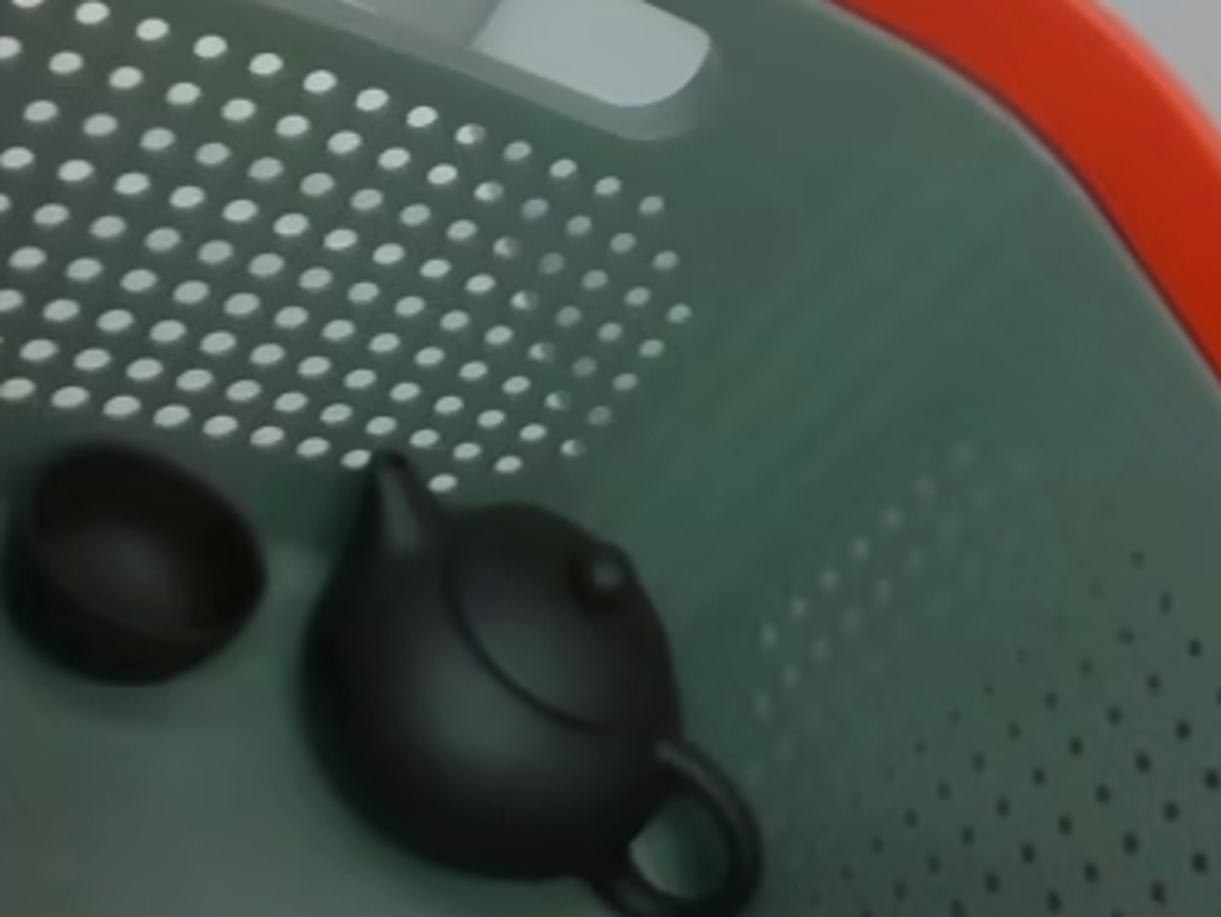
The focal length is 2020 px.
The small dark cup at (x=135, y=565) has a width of 0.045 meters.
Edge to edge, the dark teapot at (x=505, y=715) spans 0.085 meters.
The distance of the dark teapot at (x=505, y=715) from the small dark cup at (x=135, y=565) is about 0.072 meters.
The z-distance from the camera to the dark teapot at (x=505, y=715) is 0.363 meters.
